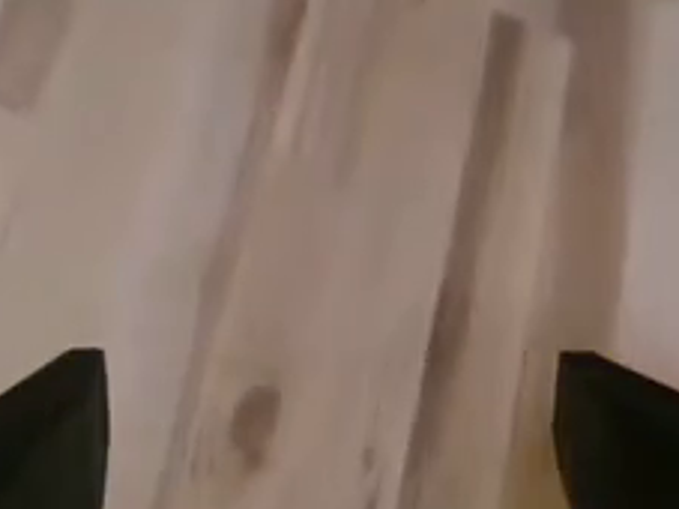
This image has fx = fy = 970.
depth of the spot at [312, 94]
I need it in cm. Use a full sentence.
The spot at [312, 94] sits 42.0cm from the camera.

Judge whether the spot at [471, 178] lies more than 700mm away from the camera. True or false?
false

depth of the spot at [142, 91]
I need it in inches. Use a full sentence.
The distance from the camera to the spot at [142, 91] is 15.3in.

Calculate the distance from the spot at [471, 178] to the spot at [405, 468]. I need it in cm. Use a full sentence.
Going straight from the spot at [471, 178] to the spot at [405, 468] covers 13.2cm.

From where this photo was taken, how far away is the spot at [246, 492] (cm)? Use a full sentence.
The spot at [246, 492] sits 37.0cm from the camera.

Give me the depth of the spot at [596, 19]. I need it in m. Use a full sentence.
The spot at [596, 19] is at a depth of 0.490m.

